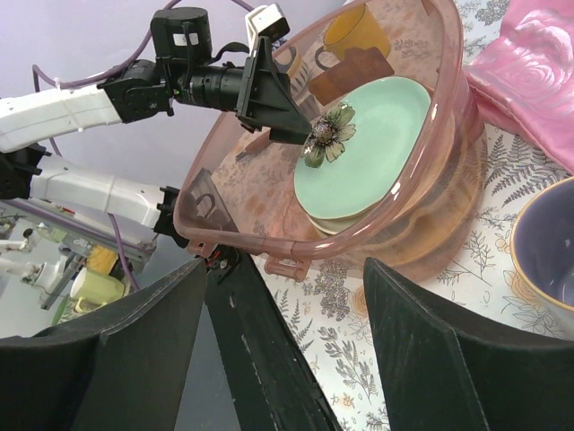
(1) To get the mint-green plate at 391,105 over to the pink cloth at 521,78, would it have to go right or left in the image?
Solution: Right.
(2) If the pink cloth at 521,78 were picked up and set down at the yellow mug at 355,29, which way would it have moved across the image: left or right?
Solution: Left.
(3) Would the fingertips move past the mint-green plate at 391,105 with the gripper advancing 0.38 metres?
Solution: Yes.
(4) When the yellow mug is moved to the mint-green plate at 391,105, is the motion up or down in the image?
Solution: Down.
